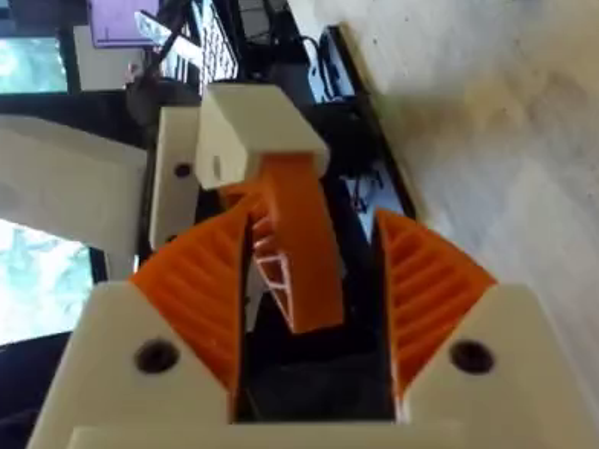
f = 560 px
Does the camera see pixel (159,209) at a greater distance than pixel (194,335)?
yep
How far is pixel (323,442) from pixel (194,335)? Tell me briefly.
The estimated distance from pixel (194,335) to pixel (323,442) is 4.0 cm.
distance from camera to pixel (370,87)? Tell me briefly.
The range from the camera to pixel (370,87) is 43.8 cm.
